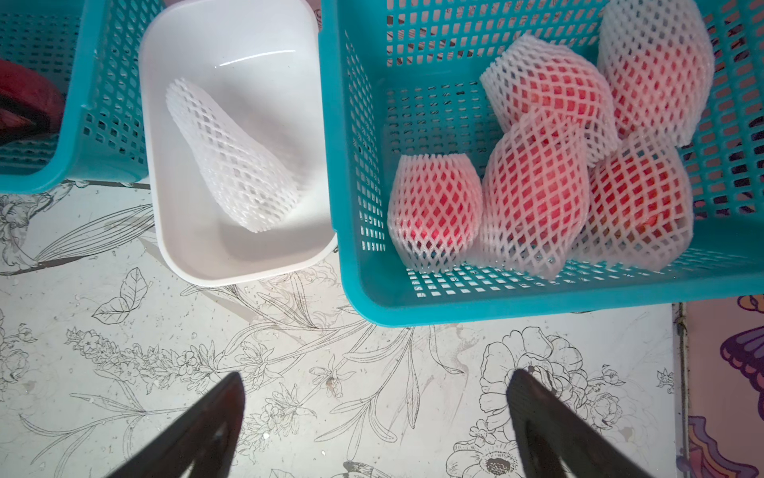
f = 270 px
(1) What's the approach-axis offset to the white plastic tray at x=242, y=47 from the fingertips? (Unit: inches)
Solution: 10.9 inches
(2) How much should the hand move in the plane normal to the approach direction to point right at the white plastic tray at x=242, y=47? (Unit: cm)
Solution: left by 14.5 centimeters, up by 12.7 centimeters
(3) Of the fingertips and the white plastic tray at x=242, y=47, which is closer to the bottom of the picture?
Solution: the fingertips
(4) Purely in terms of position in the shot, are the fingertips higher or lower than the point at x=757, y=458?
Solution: higher
